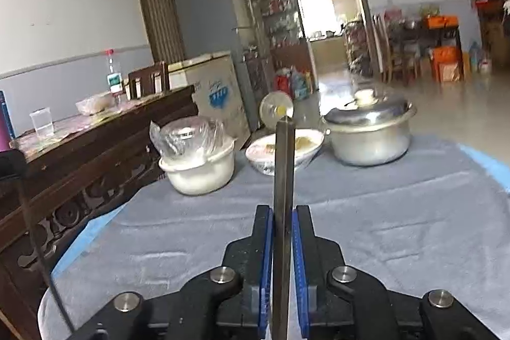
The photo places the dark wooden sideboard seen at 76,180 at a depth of 58.0 cm.
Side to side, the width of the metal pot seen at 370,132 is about 19.0 cm.
